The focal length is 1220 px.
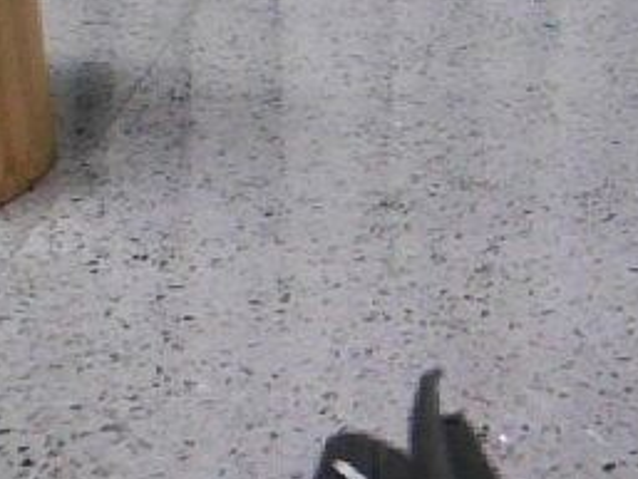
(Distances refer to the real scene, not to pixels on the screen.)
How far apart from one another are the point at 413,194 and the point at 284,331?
6.6 cm

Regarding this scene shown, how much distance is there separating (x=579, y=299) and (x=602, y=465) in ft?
0.176

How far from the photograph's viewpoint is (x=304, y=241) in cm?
29.0

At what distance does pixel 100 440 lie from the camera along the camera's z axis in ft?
0.758

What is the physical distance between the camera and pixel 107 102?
0.357 m

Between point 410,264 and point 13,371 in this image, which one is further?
point 410,264

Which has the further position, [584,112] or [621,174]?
[584,112]

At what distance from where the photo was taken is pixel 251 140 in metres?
0.336

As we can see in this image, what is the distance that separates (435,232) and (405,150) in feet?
0.144

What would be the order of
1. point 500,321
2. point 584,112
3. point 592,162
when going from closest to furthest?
1. point 500,321
2. point 592,162
3. point 584,112

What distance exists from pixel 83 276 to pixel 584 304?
11.2 centimetres

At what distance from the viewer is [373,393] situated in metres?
0.242

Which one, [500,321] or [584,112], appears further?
[584,112]

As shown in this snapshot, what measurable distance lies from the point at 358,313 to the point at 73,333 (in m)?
0.060

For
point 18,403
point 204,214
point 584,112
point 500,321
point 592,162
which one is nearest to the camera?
point 18,403

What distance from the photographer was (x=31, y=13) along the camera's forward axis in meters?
0.302

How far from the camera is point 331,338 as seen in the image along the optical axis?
25.7cm

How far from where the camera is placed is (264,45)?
15.50 inches

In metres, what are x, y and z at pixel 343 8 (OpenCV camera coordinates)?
(0.009, -0.081, 0.424)

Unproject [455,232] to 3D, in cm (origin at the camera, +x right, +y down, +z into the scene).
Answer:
(3.3, -0.2, 29.4)

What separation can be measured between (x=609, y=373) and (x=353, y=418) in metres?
0.054

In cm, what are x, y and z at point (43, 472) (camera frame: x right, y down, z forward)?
(-4.9, 4.2, 22.4)

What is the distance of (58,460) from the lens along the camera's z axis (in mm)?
227
